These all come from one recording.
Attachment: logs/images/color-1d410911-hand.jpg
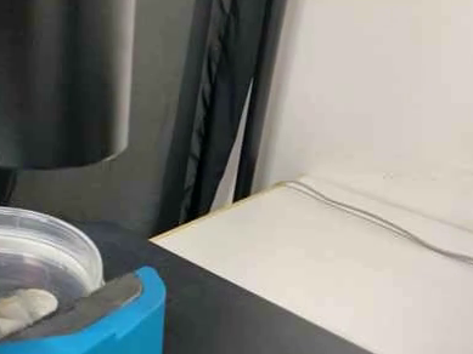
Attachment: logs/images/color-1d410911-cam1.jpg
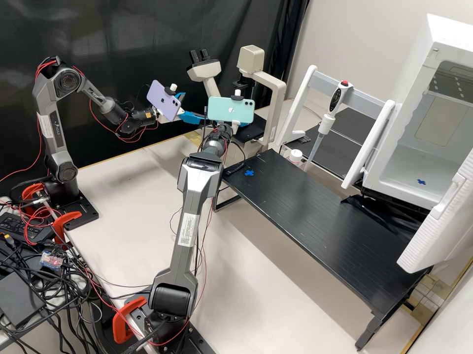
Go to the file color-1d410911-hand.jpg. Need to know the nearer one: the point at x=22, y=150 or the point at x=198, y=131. The point at x=22, y=150.
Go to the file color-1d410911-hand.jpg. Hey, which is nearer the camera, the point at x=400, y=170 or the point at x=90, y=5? The point at x=90, y=5.
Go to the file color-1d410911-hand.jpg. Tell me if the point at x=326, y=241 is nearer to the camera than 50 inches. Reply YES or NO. YES.
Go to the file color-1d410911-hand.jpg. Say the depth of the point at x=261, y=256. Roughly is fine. 25 inches.
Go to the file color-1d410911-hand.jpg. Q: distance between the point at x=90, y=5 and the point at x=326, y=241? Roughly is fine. 23 inches.
